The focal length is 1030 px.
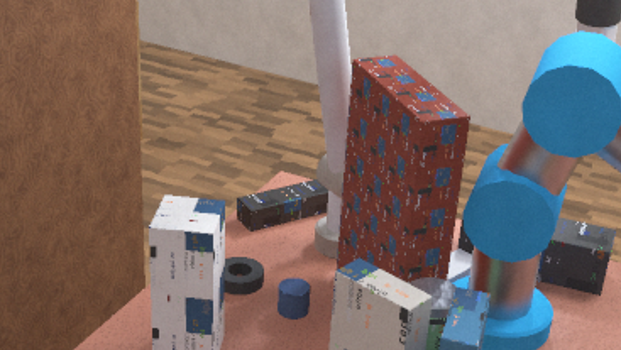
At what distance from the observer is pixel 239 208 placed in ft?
4.852

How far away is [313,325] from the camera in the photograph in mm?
1272

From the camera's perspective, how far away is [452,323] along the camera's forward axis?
1002mm

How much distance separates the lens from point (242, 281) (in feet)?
4.319

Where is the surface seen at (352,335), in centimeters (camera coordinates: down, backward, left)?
(16.7, -106.5, -4.4)

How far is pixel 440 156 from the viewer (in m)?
1.111

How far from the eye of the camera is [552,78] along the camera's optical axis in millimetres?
1076

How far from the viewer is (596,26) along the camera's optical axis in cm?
150.3

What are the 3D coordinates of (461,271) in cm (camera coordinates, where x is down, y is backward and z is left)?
(12.7, -135.6, -19.8)

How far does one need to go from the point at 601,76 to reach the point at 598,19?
0.471 metres

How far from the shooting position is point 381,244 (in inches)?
47.96

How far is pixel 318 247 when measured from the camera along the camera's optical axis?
141.6 cm

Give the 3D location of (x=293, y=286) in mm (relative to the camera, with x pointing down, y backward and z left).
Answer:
(139, -1280, 21)
